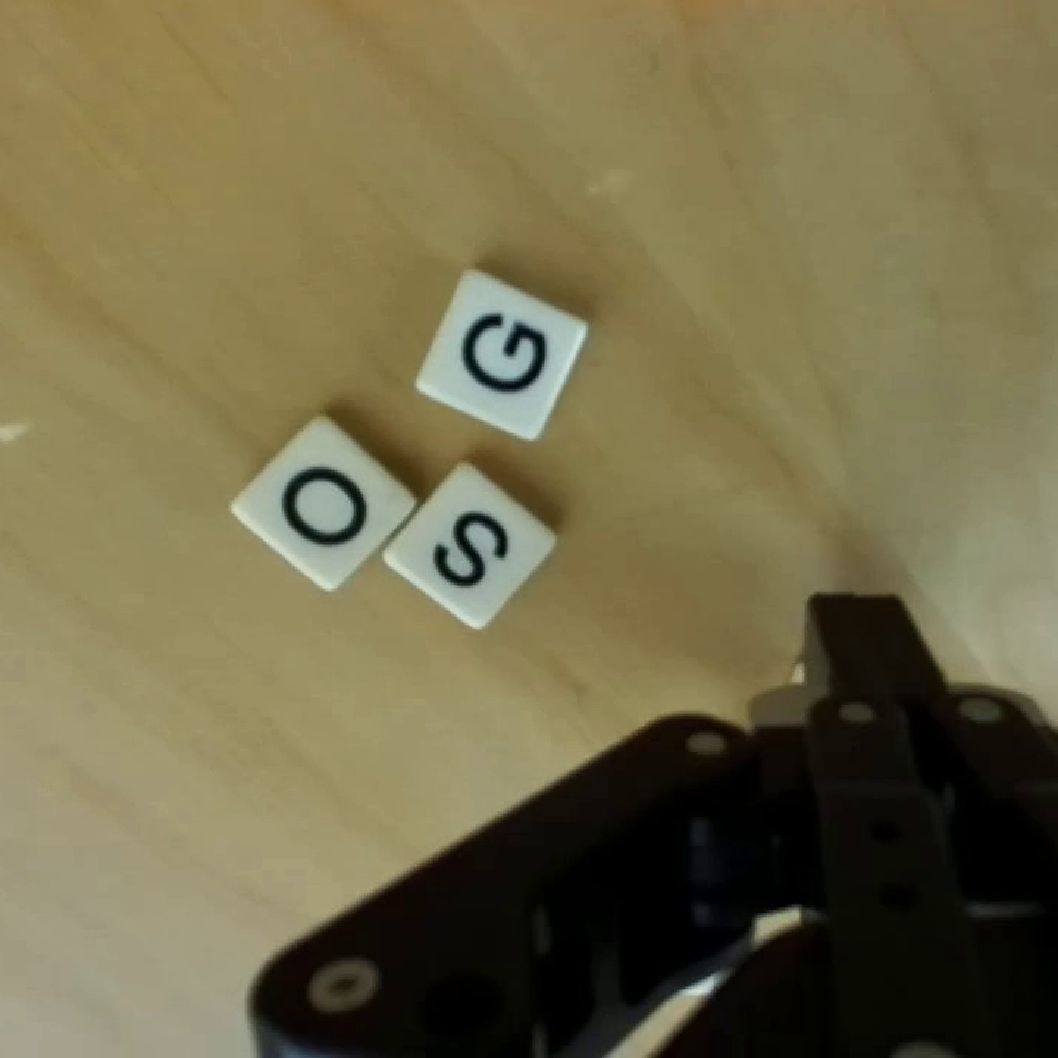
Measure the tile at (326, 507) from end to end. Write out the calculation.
Actual size ≈ 1.9 cm
Edges: (273, 457), (374, 551)
Size in the image = √((374 - 273)² + (551 - 457)²) = 138 px
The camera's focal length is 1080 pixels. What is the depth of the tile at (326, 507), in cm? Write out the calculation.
Depth = focal length · actual size / size in the image = 1080 · 1.9 / 138 = 14.9 cm
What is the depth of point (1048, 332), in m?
0.170
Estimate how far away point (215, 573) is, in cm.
15.6
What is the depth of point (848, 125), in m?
0.156
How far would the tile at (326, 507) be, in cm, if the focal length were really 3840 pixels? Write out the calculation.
Depth = focal length · actual size / size in the image = 3840 · 1.9 / 138 = 52.9 cm
